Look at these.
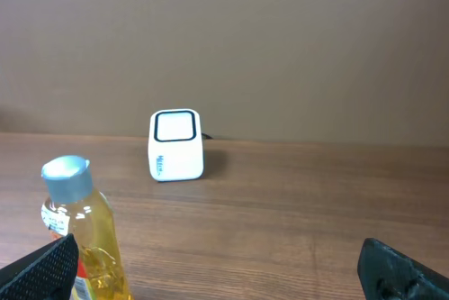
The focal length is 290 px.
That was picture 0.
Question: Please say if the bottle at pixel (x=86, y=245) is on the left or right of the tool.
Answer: left

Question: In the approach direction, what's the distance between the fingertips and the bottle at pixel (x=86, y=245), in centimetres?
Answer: I'd say 9.1 cm.

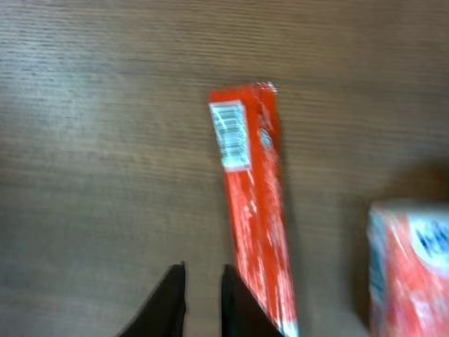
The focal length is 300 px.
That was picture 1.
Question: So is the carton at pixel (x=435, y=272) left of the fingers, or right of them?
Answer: From what I can see, right.

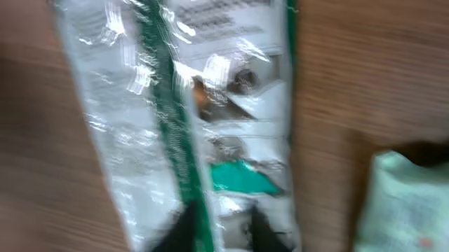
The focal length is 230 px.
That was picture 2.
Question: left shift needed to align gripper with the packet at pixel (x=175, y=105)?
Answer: yes

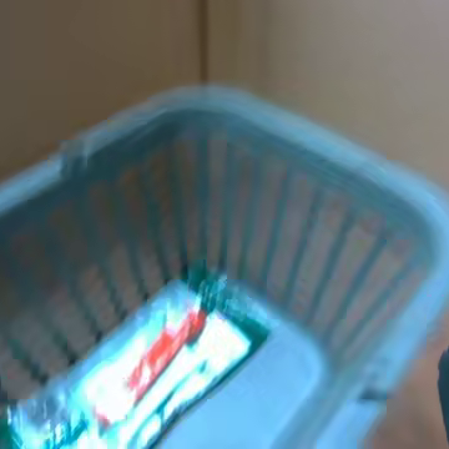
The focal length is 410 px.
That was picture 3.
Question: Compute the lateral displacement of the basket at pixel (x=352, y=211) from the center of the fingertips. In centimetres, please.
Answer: 10.8 cm right, roughly.

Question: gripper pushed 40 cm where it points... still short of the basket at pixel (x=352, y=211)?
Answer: no

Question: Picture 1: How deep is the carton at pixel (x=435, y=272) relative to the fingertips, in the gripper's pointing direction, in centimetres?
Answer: Around 2.6 cm forward.

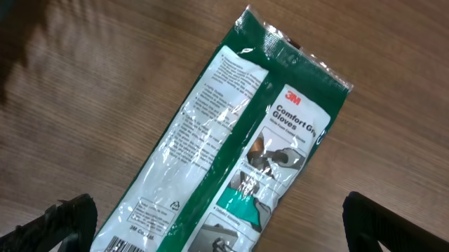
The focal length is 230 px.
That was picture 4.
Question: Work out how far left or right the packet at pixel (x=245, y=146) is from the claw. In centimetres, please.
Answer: About 1.9 cm right, I think.

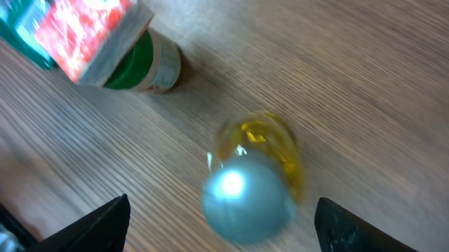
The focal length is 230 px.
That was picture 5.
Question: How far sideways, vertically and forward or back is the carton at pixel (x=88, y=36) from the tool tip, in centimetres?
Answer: 9.0 cm left, 6.3 cm up and 8.9 cm forward in the gripper frame.

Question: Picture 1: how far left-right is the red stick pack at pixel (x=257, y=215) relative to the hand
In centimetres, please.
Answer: 2.5 cm right, approximately.

